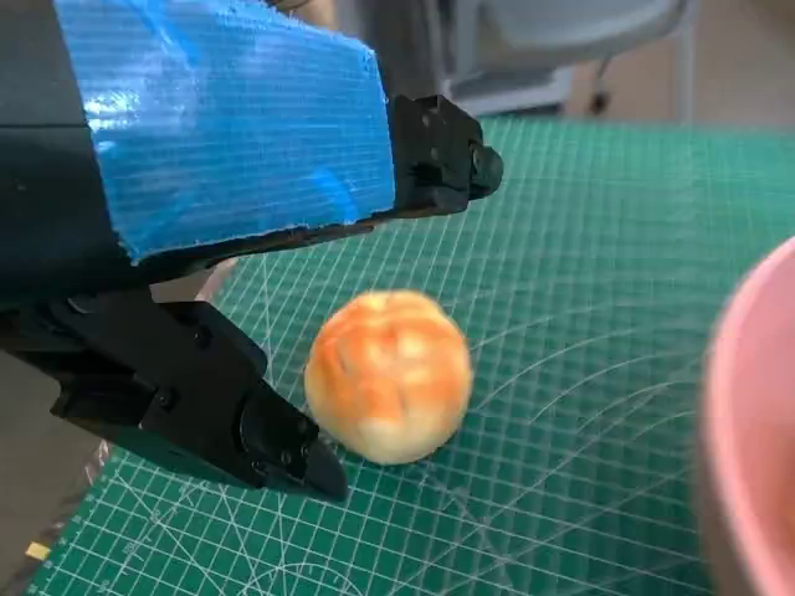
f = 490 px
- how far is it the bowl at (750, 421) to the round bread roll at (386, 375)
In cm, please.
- approximately 12.2 cm
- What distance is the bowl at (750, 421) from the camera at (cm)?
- approximately 15.0 cm
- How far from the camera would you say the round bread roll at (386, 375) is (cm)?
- approximately 19.3 cm
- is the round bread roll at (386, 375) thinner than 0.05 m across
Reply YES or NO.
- NO
